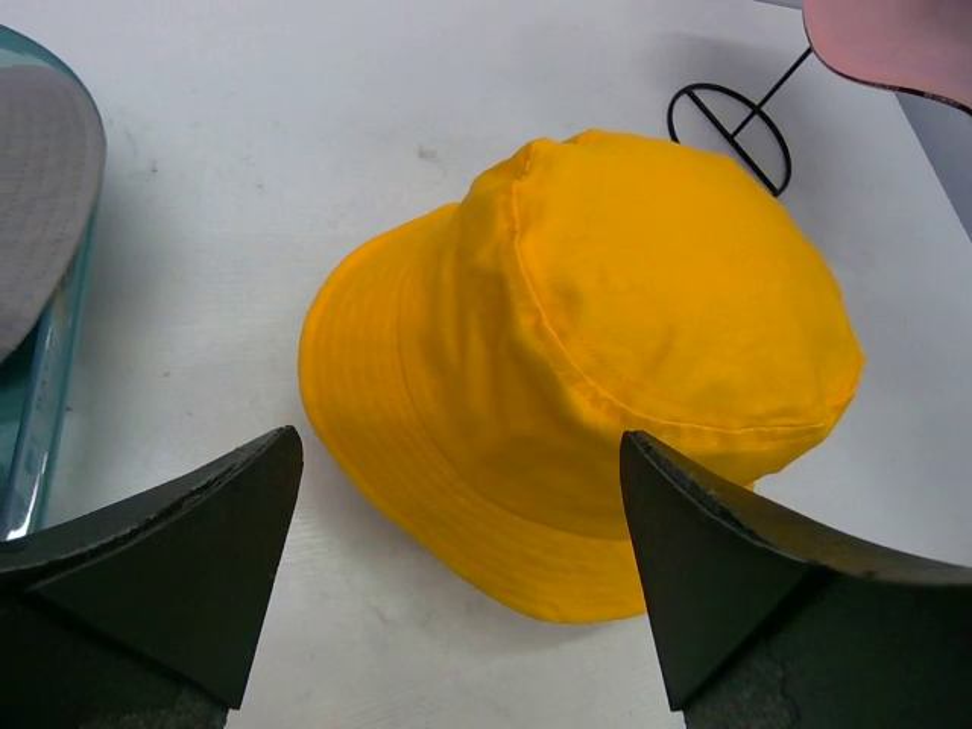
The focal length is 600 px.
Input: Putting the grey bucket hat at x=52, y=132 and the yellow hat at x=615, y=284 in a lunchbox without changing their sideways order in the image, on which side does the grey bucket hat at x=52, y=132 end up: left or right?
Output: left
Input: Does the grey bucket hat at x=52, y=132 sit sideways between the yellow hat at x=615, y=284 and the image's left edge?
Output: yes
